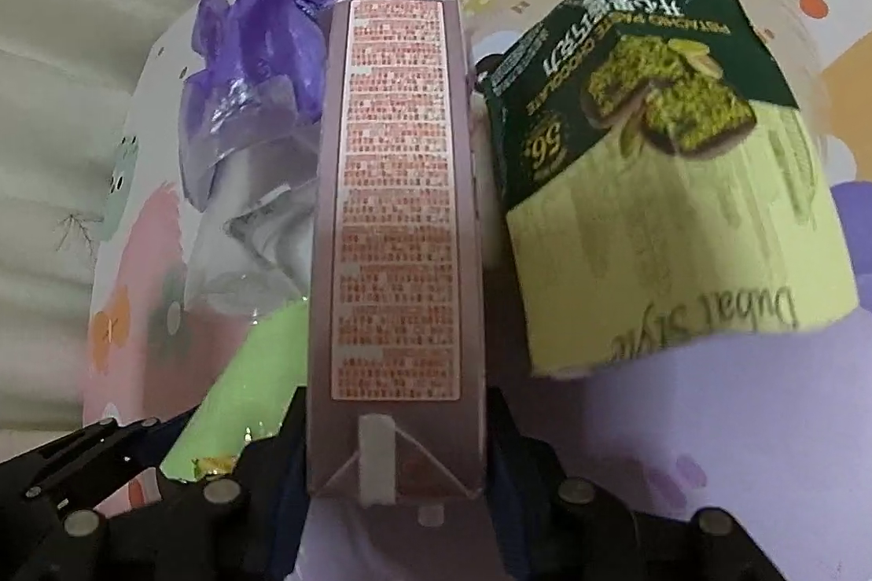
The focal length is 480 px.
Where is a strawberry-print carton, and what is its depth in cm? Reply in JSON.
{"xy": [395, 235], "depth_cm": 10.8}
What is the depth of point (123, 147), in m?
0.442
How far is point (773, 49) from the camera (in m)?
0.098
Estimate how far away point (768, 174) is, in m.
0.067
